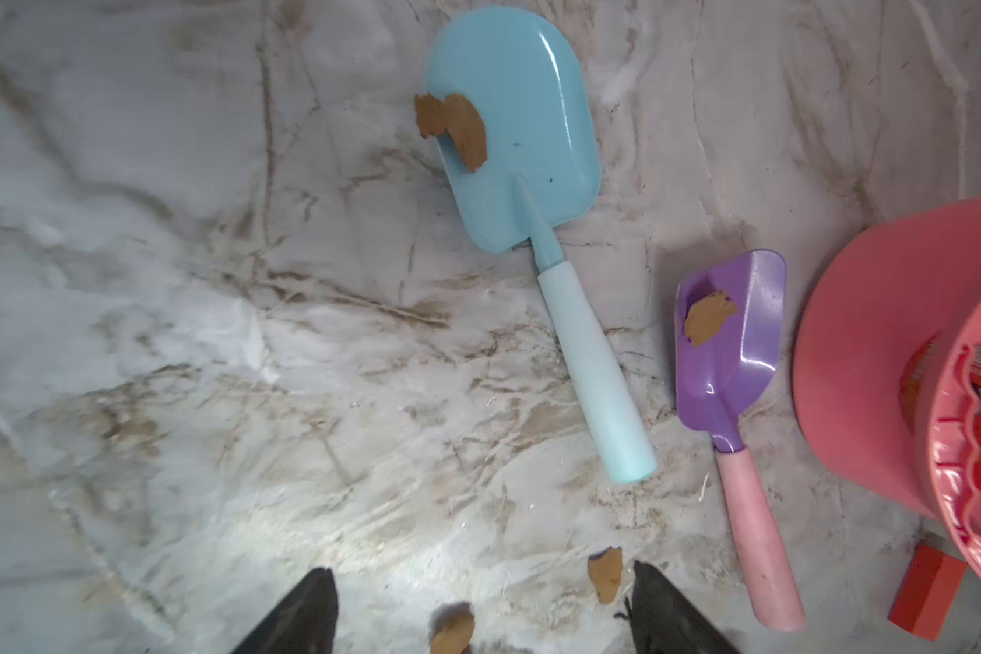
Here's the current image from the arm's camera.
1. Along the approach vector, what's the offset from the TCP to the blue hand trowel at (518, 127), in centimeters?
13.9 cm.
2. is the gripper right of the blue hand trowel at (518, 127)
Nope.
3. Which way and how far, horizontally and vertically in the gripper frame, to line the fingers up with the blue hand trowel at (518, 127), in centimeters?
Right by 1.6 cm, then up by 9.7 cm.
